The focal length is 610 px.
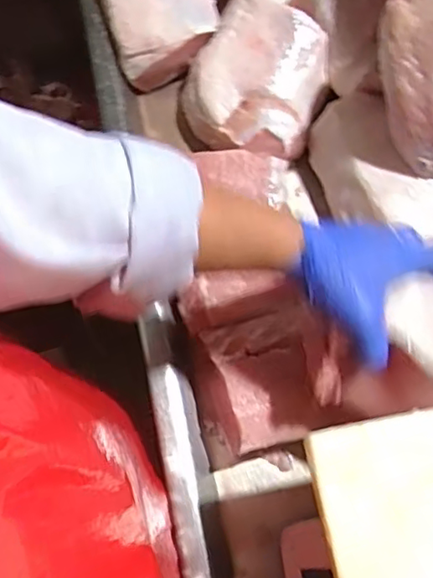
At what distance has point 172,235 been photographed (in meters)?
0.368

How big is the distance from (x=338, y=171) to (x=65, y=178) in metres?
0.337

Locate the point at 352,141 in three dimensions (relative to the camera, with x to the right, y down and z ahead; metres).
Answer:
(0.135, -0.147, 0.600)

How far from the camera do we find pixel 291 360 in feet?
1.744

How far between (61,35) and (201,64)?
3.056 feet

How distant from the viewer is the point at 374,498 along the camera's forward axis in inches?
15.00

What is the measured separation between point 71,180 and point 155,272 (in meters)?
0.074

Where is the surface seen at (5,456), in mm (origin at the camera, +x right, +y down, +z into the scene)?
(-77, 61, 223)

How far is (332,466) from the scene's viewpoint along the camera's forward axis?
1.266 ft

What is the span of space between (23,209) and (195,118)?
0.358m

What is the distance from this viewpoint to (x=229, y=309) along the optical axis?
0.564 meters

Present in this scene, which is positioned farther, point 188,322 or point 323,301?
point 188,322

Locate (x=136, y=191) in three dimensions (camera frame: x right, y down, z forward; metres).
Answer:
(-0.049, -0.060, 0.372)

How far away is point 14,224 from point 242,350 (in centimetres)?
27.0

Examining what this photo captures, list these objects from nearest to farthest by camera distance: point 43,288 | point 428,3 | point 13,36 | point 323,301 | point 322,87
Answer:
point 43,288, point 323,301, point 428,3, point 322,87, point 13,36

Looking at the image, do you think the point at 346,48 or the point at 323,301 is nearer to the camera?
the point at 323,301

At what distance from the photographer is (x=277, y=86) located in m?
0.634

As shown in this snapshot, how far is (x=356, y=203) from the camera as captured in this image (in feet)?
1.963

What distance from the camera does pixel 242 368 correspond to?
1.752 ft

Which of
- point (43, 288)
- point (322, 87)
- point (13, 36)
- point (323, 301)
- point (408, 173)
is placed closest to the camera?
point (43, 288)

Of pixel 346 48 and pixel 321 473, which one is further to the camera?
pixel 346 48

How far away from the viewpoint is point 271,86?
633 millimetres

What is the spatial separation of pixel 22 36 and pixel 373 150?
1.109 meters
